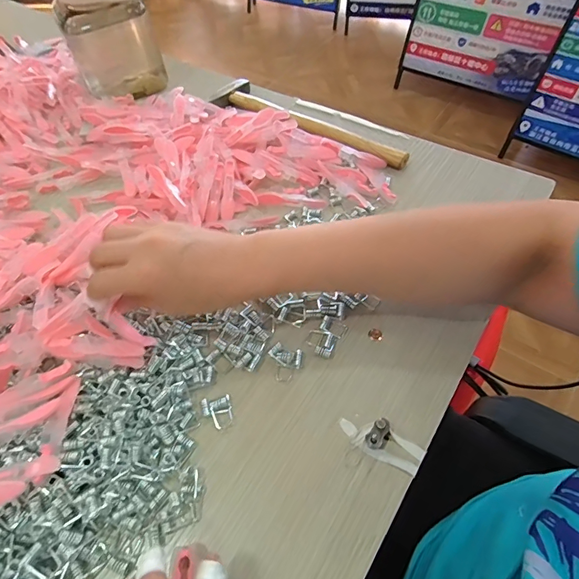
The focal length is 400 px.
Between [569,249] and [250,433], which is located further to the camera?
[250,433]

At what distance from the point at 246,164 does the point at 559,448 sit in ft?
1.42

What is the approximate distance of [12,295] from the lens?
33.9cm

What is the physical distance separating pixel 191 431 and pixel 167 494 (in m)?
0.04

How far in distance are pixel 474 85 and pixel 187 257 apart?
1.75 m

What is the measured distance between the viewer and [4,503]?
257mm

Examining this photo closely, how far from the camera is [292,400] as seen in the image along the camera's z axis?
12.45 inches

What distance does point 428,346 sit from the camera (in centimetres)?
33.4

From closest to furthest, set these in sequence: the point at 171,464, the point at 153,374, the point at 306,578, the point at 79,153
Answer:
the point at 306,578 < the point at 171,464 < the point at 153,374 < the point at 79,153

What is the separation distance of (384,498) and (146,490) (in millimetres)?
166

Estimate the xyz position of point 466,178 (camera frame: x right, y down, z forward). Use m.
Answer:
(0.206, -0.129, 0.466)

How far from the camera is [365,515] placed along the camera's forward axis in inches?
10.64

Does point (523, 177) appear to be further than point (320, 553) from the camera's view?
Yes

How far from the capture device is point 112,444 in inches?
11.26

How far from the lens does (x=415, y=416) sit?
30.1 cm

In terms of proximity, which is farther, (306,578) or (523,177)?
(523,177)

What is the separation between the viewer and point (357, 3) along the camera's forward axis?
6.630 feet

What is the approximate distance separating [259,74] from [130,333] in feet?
5.86

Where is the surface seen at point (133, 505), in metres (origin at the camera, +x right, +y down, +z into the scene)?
(-0.107, 0.148, 0.274)

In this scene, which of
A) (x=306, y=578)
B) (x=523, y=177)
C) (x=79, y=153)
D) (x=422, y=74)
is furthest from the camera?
(x=422, y=74)

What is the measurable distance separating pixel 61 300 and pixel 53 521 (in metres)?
0.17

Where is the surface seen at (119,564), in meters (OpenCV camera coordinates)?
(-0.110, 0.179, 0.259)

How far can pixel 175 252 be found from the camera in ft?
0.92
